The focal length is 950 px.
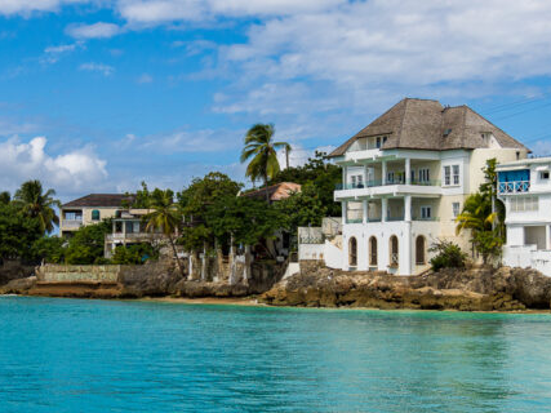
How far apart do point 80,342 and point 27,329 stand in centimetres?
855

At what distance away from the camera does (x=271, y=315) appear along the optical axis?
5694 centimetres

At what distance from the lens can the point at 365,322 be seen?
49.8 metres

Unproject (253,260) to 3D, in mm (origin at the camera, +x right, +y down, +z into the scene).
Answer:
(-1843, 4409, 77947)

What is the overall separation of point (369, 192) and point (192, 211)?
53.0 feet

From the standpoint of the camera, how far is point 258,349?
34106mm

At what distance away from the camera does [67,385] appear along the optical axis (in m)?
24.1

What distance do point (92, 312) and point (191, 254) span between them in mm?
20951

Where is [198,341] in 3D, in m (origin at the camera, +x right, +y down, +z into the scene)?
(-3.08, 5.36, 37.44)

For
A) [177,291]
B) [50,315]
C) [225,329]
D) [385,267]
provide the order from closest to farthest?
[225,329] → [50,315] → [385,267] → [177,291]

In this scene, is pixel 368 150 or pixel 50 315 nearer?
pixel 50 315

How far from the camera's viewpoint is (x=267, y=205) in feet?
247

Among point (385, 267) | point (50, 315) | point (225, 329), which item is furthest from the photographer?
point (385, 267)

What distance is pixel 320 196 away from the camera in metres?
75.5

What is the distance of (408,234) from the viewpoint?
66100 mm

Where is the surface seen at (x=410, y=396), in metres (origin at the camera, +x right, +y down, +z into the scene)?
(3.13, 4.43, 22.37)

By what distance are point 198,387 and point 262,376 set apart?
289 centimetres

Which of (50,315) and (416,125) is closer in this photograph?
(50,315)

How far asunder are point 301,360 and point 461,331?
15004 millimetres

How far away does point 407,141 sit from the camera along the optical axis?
69.2 meters

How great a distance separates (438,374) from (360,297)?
126 ft

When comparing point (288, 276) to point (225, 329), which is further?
point (288, 276)

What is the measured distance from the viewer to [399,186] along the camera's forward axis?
220ft
